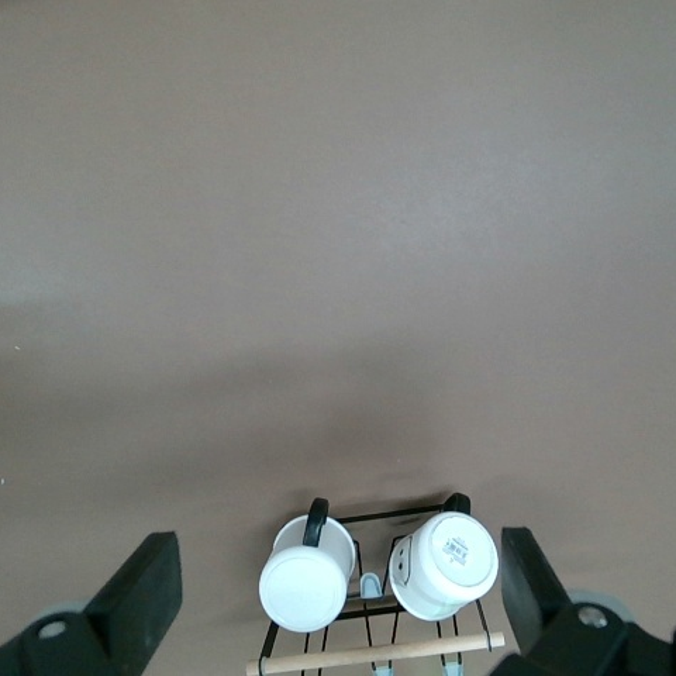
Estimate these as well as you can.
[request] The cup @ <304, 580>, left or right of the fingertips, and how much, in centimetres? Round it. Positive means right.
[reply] -6
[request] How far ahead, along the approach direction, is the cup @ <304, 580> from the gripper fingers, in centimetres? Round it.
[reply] 34
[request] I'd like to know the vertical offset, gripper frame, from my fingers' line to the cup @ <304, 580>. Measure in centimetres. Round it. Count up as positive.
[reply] -21
